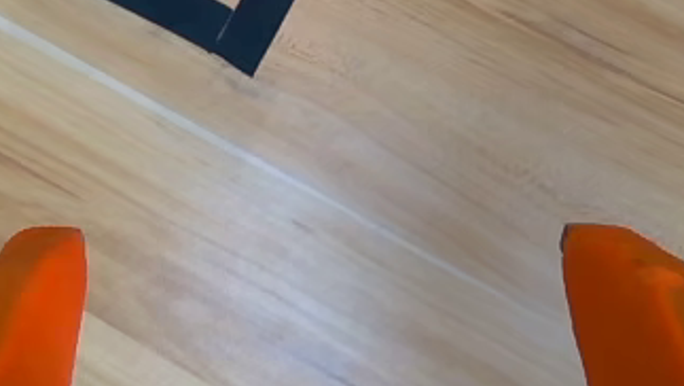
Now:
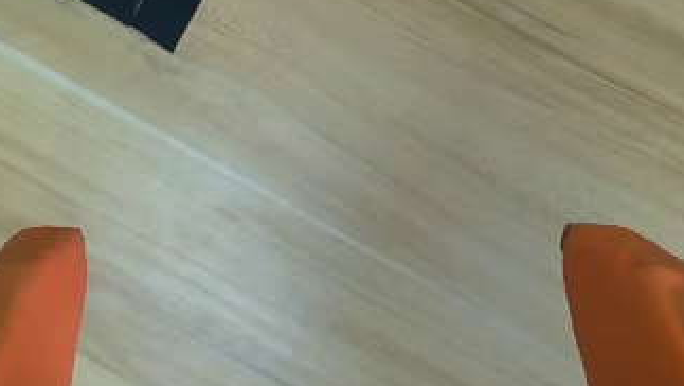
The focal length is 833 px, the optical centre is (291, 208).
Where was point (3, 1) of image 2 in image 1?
[98, 32]
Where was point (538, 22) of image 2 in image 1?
[600, 42]
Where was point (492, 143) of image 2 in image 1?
[556, 158]
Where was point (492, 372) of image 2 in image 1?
[558, 379]
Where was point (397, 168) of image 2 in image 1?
[464, 183]
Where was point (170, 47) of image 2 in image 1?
[250, 72]
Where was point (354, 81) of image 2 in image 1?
[423, 101]
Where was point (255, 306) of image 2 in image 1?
[329, 314]
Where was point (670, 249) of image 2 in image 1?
out of view
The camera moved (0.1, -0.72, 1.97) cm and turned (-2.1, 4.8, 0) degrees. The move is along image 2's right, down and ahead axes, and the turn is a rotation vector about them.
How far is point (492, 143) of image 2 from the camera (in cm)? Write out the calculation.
In image 1: (556, 158)
Lens distortion: small
Corrected for the turn = (556, 158) rotated by (2.1, -4.8, 0) degrees = (482, 129)
Parallax in y = 129 - 143 = -14 px
Pixels from centre = 129 - 208 = -79 px
Depth = (focal length · move down - pixels from centre · move ahead) / parallax = (833 · (-0.72) - (-79) · 1.97) / (-14) = (-599.76 - (-155.63)) / (-14) = -444.13 / (-14) = 31.7 cm
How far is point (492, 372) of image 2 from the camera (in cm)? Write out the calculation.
In image 1: (558, 379)
Lens distortion: small
Corrected for the turn = (558, 379) rotated by (2.1, -4.8, 0) degrees = (481, 344)
Parallax in y = 344 - 372 = -28 px
Pixels from centre = 344 - 208 = 136 px
Depth = (focal length · move down - pixels from centre · move ahead) / parallax = (833 · (-0.72) - 136 · 1.97) / (-28) = (-599.76 - 267.92) / (-28) = -867.68 / (-28) = 31.0 cm
